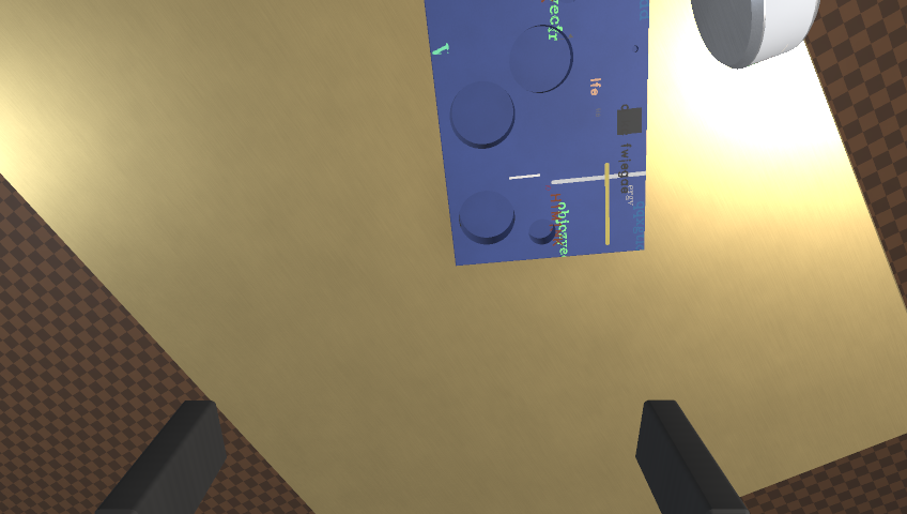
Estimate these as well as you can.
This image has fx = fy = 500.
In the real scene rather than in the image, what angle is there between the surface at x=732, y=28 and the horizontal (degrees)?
90
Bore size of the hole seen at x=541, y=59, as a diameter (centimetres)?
4.0
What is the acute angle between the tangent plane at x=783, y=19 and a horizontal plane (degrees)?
28
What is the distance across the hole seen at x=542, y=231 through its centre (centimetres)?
1.9
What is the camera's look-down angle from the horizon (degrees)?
69
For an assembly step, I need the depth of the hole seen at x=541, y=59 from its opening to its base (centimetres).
1.1
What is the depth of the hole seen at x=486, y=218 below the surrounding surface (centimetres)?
1.6
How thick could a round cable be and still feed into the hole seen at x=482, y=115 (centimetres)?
4.3
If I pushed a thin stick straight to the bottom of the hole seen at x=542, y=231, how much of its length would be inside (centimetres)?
1.4
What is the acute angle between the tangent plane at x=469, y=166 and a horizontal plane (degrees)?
0
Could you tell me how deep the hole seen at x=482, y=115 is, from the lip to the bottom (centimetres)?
2.2
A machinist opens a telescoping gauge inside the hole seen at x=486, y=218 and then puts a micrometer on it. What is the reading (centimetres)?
4.0
